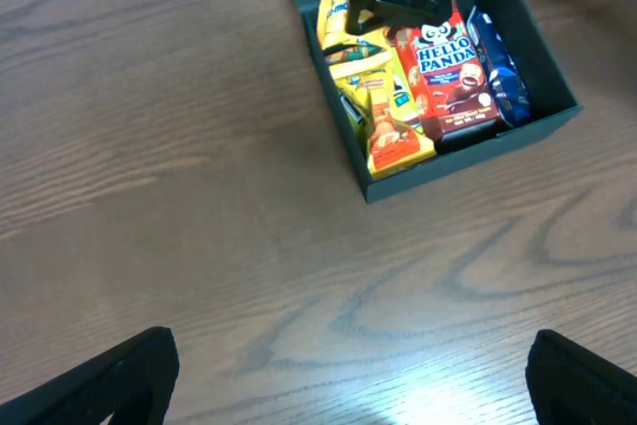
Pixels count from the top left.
(1) If this photo were mirrored horizontally, which would appear on the right, the blue Cadbury Dairy Milk bar located at (506, 84) or the yellow snack pack located at (347, 47)?
Solution: the yellow snack pack
(2) In a horizontally flipped copy of this photo, is the blue Cadbury Dairy Milk bar located at (506, 84) to the right or left of the yellow snack pack located at (347, 47)?
Solution: left
(3) Should a rope on the Hello Panda box located at (457, 108) be pulled rightwards to centre it in the frame?
Solution: no
